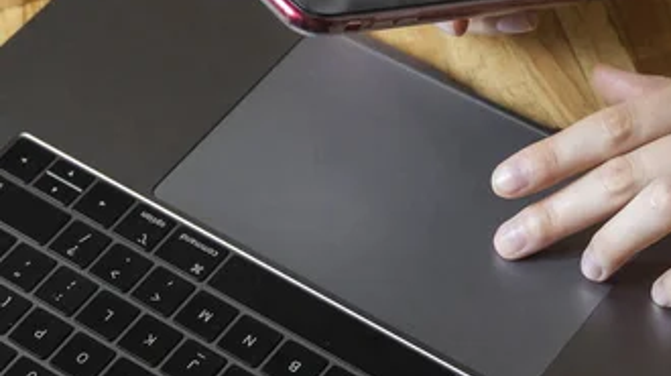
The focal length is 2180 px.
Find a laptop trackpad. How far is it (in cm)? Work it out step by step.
Location: (385, 208)
Edge pixels: (238, 106), (572, 334)
Size in pixels = √((572 - 238)² + (334 - 106)²) = 404 px
Physical size ≈ 14.6 cm
Depth = focal length × physical size / size in pixels = 2180 × 14.6 / 404 = 78.8 cm
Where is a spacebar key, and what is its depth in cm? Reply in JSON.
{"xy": [332, 330], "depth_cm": 75.5}
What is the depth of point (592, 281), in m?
0.767
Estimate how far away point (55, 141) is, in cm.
81.0
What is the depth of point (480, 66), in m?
0.832
